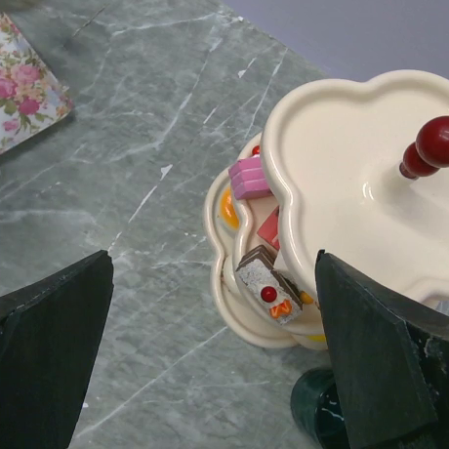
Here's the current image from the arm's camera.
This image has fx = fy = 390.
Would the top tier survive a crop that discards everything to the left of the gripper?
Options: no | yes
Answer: yes
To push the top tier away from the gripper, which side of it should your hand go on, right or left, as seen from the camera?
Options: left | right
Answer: left
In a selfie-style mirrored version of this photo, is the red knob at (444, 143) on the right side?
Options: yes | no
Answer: no
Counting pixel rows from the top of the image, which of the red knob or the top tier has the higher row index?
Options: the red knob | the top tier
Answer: the top tier
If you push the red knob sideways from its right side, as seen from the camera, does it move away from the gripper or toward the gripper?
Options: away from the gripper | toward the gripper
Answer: toward the gripper
